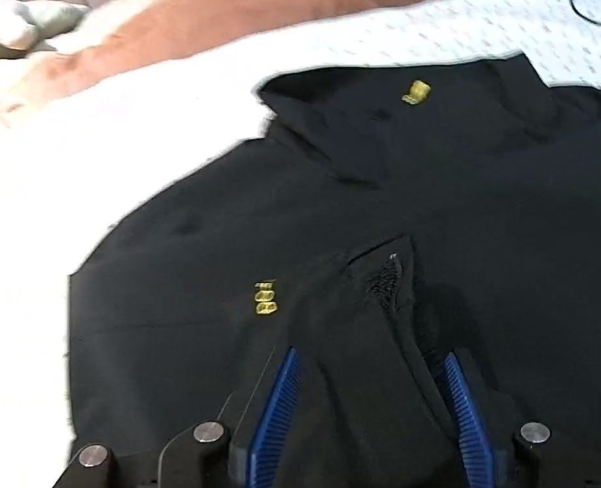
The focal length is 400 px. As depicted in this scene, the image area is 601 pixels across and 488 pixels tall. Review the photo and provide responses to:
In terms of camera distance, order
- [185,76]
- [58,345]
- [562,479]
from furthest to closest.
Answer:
1. [185,76]
2. [58,345]
3. [562,479]

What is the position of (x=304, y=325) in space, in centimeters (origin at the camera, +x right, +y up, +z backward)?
(0.2, -4.1, -20.1)

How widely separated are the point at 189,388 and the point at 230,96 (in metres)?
0.283

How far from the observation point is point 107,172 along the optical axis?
381mm

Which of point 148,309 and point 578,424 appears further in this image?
point 148,309

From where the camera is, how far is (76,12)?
2.462ft

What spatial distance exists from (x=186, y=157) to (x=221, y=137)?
1.47 inches

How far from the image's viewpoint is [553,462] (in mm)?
55

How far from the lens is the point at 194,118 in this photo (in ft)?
1.242

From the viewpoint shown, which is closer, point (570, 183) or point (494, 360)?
point (494, 360)

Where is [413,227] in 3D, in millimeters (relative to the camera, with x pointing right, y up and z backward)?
(64, 10, -221)

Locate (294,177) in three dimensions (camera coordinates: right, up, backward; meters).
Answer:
(-0.005, 0.046, -0.273)

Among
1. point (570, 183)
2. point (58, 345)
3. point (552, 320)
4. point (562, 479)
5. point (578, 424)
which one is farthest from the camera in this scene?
point (58, 345)

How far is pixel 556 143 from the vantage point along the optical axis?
0.223 m

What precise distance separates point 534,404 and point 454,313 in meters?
0.062

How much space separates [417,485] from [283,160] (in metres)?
0.226

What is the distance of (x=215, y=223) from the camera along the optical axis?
271 mm

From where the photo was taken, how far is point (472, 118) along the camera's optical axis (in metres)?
0.262

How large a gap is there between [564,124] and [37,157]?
0.540m

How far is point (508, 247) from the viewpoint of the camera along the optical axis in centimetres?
19.3

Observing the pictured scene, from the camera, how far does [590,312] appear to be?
0.508 feet

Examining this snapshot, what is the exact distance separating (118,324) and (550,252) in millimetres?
263

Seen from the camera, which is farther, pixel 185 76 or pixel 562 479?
pixel 185 76
